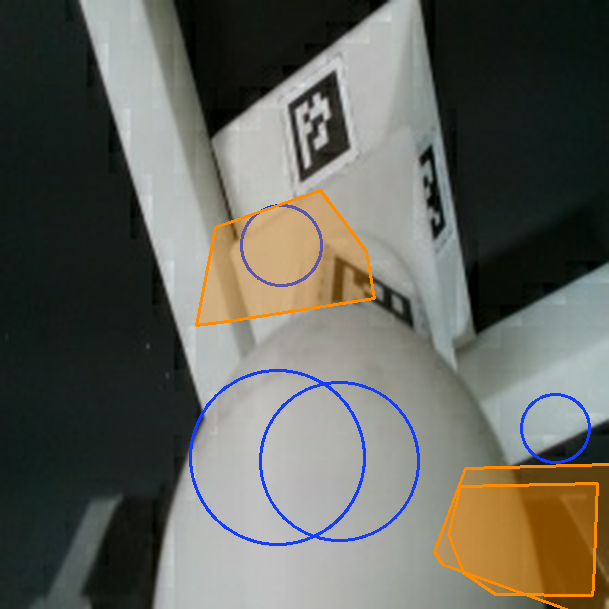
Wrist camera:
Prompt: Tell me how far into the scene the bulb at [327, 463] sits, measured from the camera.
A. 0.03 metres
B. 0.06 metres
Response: B

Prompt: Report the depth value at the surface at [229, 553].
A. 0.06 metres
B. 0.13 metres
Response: A

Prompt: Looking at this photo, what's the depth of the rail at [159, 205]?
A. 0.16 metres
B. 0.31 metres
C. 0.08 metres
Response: A

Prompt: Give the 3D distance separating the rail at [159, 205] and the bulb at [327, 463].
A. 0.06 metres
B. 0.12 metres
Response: B

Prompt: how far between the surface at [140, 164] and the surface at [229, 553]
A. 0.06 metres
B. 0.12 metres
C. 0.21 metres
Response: B

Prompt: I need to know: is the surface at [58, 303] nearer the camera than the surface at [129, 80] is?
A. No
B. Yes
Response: A

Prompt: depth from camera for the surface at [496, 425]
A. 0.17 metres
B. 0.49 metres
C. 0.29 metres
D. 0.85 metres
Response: A

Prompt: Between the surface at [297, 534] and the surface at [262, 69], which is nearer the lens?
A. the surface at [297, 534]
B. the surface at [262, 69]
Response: A

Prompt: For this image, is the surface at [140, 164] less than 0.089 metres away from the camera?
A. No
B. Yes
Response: A

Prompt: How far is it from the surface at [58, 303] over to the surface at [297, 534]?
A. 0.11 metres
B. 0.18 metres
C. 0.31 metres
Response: B

